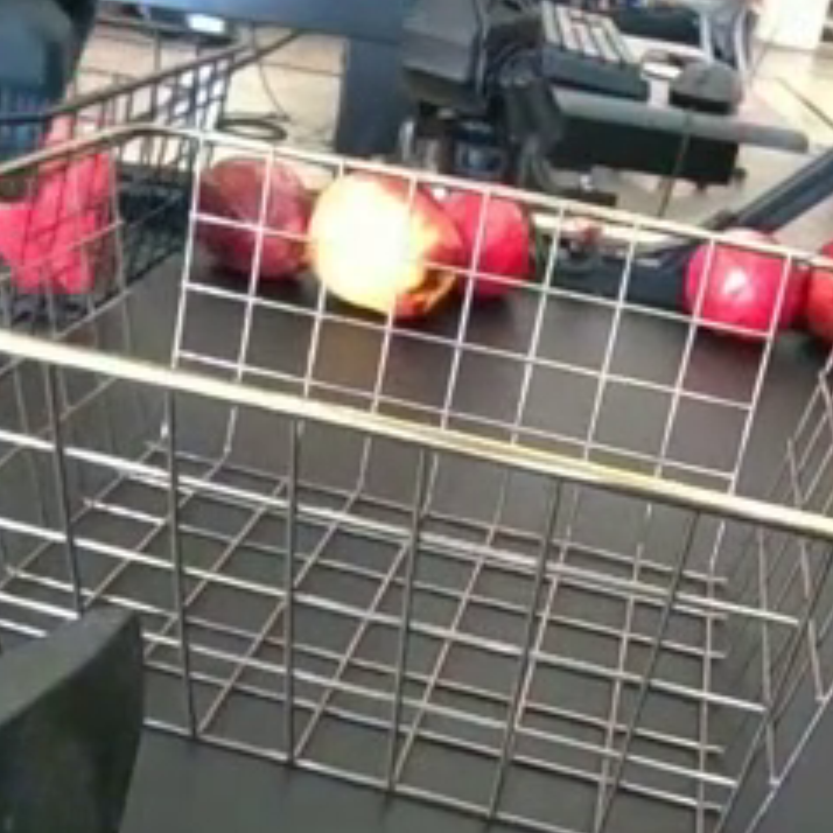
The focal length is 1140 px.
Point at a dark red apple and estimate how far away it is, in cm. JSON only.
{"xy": [743, 285], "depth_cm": 69.5}
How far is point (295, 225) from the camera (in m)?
0.652
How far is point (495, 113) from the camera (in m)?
0.695
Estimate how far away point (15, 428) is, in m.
0.462
